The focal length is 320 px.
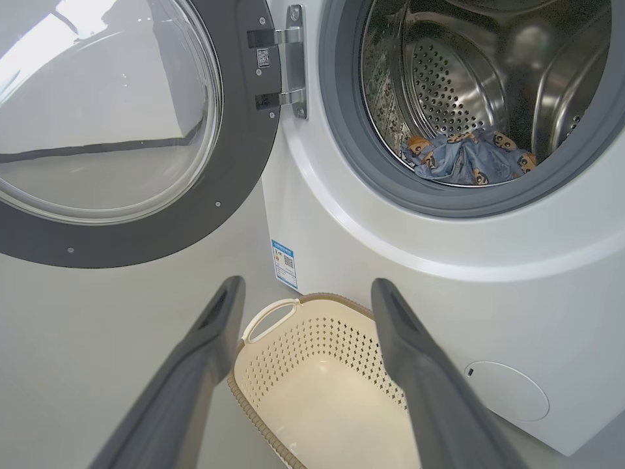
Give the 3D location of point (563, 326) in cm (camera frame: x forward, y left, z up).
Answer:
(33.5, -25.9, -9.5)

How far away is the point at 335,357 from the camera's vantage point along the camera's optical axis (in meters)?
0.55

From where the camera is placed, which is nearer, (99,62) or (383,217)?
(99,62)

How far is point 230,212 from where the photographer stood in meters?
0.49

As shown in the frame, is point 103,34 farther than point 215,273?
No

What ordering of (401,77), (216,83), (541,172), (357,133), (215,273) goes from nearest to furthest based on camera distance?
1. (541,172)
2. (216,83)
3. (357,133)
4. (401,77)
5. (215,273)

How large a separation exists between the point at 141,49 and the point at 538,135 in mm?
626

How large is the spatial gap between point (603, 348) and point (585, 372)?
0.04 meters

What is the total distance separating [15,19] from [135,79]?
0.11m

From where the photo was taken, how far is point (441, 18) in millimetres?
560

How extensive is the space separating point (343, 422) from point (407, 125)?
56.7cm

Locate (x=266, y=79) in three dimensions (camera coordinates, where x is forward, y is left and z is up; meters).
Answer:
(0.408, 0.059, 0.199)

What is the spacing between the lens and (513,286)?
35.4cm

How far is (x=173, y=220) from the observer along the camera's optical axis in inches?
17.55

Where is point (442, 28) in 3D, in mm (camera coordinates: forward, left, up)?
(573, -233, 368)

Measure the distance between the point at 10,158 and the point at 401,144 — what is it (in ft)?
1.66

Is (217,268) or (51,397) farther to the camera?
(217,268)

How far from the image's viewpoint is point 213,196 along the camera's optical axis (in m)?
0.46

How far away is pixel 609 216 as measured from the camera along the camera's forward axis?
0.28 m

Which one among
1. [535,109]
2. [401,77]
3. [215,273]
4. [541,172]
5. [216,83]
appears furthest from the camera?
[215,273]

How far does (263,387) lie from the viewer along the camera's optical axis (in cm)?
49.4

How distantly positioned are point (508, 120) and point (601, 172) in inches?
14.56

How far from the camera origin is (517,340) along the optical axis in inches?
14.90
